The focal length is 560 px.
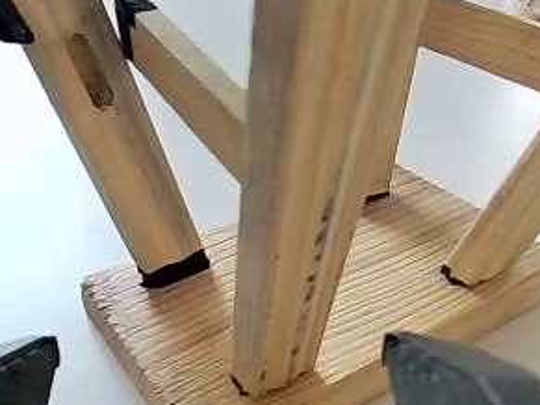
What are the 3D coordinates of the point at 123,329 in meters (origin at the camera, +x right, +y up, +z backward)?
(-0.066, -0.057, -0.246)

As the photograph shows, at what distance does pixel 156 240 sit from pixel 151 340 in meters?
0.048

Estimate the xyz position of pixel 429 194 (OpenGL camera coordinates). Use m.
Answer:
(0.092, 0.004, -0.336)

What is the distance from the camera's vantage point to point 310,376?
0.716 ft

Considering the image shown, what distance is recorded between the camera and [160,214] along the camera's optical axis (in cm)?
25.6

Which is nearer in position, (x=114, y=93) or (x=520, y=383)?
(x=520, y=383)

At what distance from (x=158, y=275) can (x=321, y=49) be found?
0.545 ft

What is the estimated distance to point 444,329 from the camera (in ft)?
0.813

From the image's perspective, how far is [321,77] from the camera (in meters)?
0.134

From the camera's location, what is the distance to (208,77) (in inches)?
7.99

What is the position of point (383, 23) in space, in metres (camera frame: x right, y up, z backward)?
(0.024, 0.037, -0.132)

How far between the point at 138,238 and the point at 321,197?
0.413ft

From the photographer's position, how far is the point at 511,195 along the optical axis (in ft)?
0.810

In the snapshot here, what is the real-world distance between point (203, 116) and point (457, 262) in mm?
142

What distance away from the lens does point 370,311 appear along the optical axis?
253 mm

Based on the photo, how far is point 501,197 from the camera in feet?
0.822

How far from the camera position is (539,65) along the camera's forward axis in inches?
9.90

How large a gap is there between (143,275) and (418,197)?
16.3 centimetres
